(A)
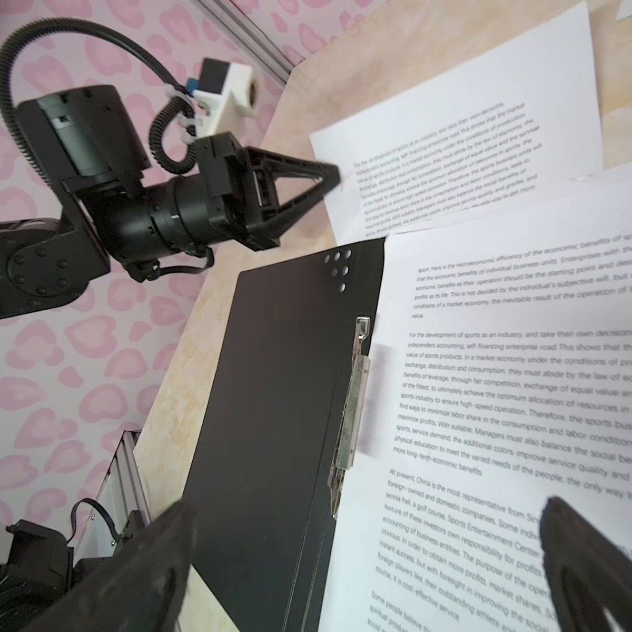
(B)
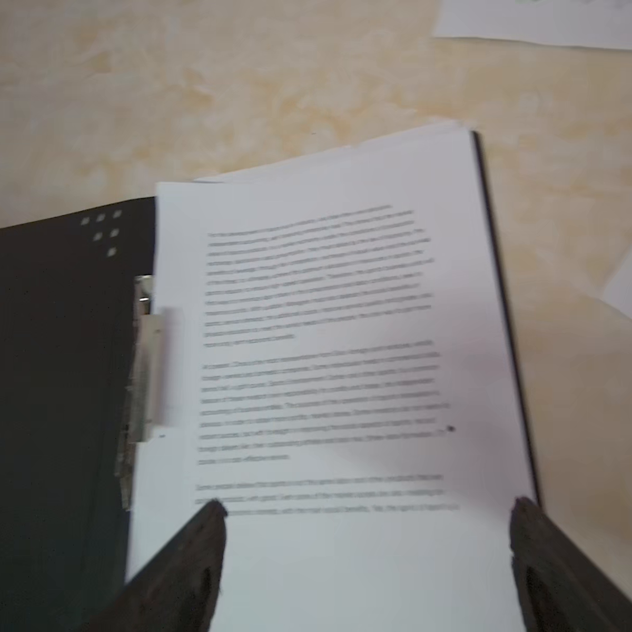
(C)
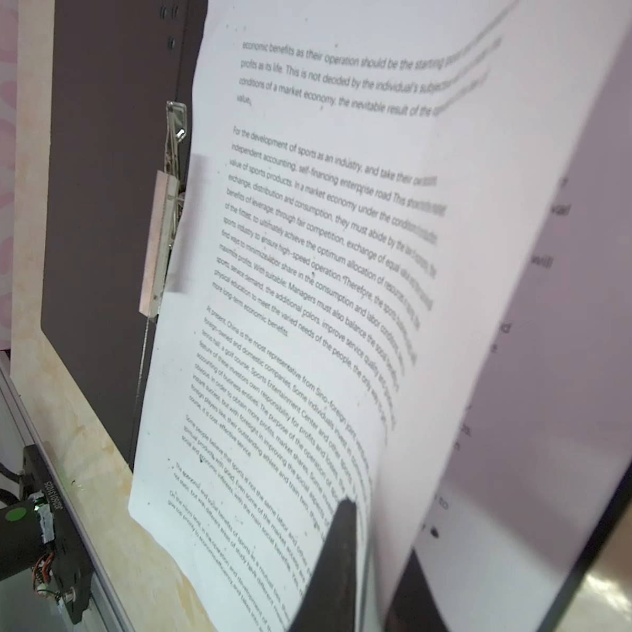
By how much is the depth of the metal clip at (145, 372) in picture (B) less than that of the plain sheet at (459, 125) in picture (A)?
3.7 cm.
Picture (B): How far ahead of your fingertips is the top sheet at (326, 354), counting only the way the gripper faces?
About 11.3 cm.
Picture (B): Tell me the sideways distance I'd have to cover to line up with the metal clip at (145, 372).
13.6 cm to the left.
